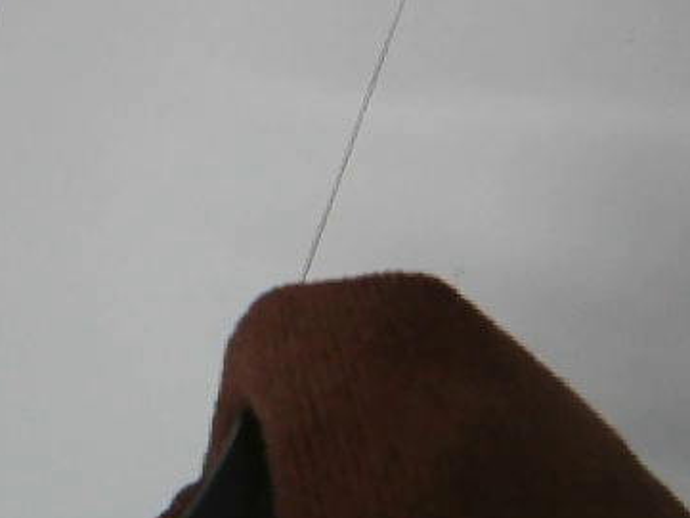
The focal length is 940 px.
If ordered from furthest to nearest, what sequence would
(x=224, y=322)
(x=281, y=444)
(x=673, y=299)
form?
1. (x=224, y=322)
2. (x=673, y=299)
3. (x=281, y=444)

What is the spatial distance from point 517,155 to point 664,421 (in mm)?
194

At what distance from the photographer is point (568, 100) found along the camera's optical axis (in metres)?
0.630

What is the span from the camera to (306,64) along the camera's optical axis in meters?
0.756

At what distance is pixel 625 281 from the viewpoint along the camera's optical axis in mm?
585

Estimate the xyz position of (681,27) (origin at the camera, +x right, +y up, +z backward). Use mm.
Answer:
(208, 144, -598)

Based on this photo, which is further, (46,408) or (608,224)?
(46,408)

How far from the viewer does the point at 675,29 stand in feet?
1.966

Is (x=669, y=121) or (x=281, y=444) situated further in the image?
(x=669, y=121)

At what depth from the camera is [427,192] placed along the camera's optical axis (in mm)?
675

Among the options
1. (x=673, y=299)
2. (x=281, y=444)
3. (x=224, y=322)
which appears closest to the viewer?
(x=281, y=444)

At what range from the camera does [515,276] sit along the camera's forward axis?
2.051 feet

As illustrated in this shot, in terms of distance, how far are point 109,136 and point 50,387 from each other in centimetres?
23.5

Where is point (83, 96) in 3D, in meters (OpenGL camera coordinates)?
(-0.255, 0.158, -0.903)

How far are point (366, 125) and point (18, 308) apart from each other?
1.277 ft

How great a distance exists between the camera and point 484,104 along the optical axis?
664 millimetres

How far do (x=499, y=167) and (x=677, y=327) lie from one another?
15.8 cm

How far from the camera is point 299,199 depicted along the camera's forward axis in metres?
0.728

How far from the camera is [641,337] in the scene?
1.883 feet

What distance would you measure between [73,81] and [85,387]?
0.310 meters

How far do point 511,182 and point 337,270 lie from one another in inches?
5.74

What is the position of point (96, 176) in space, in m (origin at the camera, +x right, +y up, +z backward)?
(-0.231, 0.076, -0.865)

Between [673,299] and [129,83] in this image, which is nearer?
[673,299]
